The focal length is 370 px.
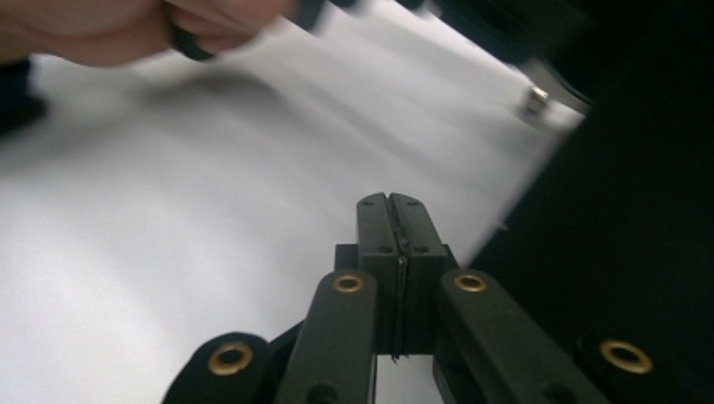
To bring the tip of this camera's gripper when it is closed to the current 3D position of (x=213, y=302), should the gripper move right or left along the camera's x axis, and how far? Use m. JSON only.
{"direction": "left", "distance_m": 0.056}

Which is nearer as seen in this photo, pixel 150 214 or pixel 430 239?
pixel 430 239

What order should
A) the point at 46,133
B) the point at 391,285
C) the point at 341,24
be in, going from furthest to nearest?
the point at 341,24
the point at 46,133
the point at 391,285

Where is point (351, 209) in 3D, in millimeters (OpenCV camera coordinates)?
(-2, 3, 138)

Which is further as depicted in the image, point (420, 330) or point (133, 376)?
point (133, 376)

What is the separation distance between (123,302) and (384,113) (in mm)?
124

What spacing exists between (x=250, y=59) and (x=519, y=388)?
0.620ft

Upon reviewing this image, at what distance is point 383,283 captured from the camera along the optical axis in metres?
0.076

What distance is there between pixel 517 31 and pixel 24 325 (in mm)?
172

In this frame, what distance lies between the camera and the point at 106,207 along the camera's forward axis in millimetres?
140

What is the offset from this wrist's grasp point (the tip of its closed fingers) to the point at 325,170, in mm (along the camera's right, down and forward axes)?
(-21, -19, 36)

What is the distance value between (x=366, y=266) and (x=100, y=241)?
0.363ft

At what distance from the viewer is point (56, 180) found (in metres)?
0.148

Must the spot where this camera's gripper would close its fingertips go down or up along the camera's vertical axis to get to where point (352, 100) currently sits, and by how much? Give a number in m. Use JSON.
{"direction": "up", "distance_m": 0.054}

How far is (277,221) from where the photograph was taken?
0.135 metres

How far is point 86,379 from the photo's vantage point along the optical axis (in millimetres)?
106

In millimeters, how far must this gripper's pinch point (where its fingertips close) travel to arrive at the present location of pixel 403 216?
23

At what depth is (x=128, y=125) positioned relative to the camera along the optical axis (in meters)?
0.164

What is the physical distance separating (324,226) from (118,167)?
0.092 metres

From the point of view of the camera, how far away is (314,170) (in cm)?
14.8

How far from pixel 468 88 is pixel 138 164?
0.151 metres

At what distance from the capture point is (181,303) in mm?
119

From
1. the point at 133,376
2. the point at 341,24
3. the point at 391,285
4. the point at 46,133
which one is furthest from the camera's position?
the point at 341,24

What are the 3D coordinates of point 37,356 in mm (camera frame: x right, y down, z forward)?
(-96, 47, 110)

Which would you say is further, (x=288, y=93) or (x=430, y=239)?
(x=288, y=93)

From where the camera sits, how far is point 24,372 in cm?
10.8

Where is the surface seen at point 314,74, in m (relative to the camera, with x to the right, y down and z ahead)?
(-0.021, -0.063, 0.181)
